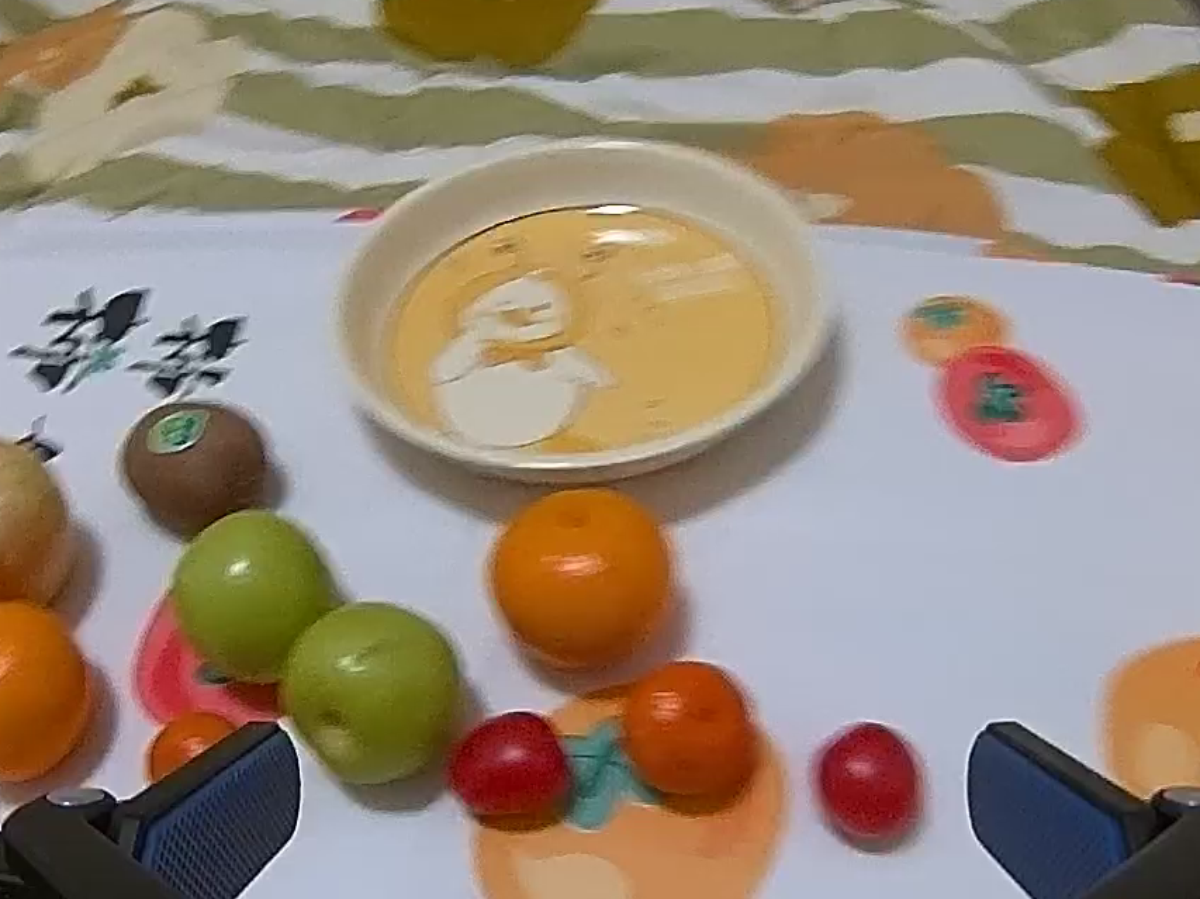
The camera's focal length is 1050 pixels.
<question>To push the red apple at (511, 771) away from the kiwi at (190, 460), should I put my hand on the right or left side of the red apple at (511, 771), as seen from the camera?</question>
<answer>Left.</answer>
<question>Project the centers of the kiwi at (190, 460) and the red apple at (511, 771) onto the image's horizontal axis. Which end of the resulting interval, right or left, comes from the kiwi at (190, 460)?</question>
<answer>Left.</answer>
